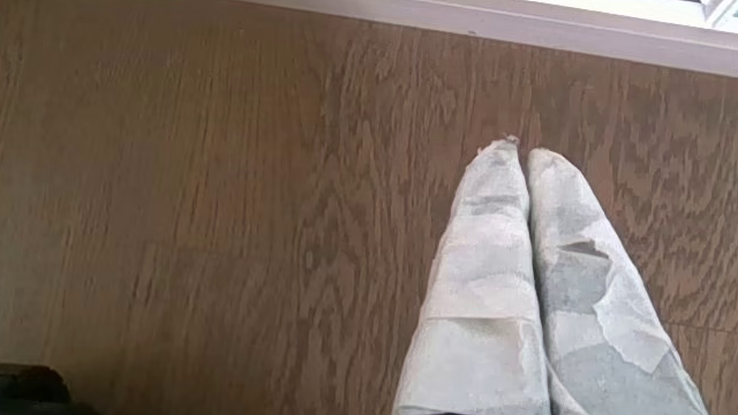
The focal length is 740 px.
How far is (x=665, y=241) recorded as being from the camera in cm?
59.6

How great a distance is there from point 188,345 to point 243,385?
57 mm

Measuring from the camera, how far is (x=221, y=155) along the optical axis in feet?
2.12

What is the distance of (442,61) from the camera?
635 mm

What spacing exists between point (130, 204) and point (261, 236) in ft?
0.37

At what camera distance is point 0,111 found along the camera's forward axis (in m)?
0.67

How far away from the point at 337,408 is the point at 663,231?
307 mm

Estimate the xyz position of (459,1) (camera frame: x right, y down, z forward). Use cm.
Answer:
(7.5, -16.6, 59.6)

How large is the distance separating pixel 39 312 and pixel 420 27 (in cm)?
39.8

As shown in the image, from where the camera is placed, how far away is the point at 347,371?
24.17 inches

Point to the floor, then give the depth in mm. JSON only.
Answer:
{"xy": [55, 160], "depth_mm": 662}

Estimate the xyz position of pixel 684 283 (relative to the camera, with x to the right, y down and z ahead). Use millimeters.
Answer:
(262, 63, 591)

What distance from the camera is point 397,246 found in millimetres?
622

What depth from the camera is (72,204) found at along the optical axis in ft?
2.15

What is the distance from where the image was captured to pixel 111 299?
0.64 m
